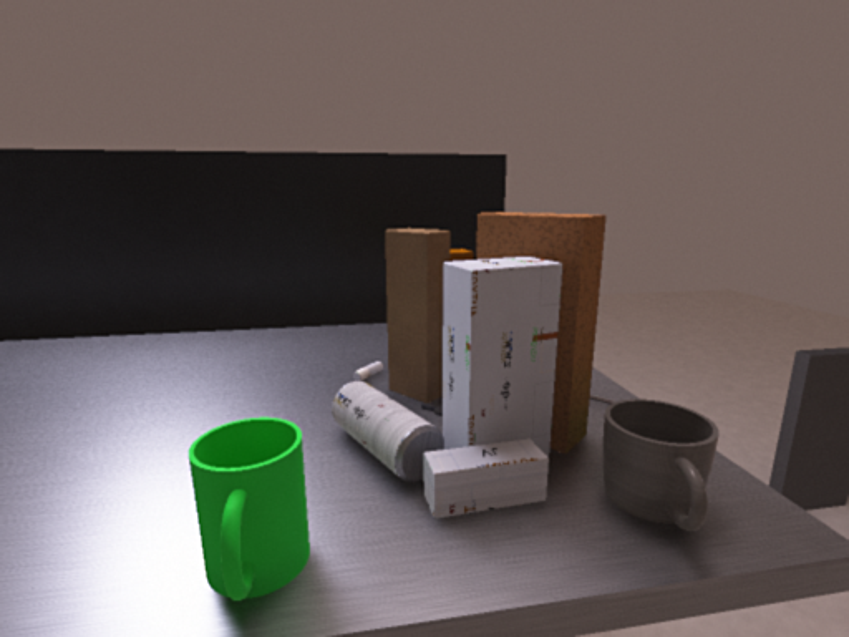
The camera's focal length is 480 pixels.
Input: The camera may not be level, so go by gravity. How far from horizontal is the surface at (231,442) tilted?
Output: 90°
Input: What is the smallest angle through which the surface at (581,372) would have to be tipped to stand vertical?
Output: 0°
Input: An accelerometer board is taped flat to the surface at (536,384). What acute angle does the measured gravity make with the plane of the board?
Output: 0°
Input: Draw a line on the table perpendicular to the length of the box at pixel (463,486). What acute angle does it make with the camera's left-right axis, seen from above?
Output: 76°
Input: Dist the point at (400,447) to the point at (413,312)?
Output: 7.9 inches
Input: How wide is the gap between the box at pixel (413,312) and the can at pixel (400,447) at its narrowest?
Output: 2.8 inches
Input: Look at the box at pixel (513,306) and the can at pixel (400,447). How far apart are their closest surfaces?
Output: 0.3 inches
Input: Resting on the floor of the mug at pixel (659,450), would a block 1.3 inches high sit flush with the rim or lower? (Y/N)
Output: Y
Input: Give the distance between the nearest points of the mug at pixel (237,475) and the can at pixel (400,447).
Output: 3.4 inches
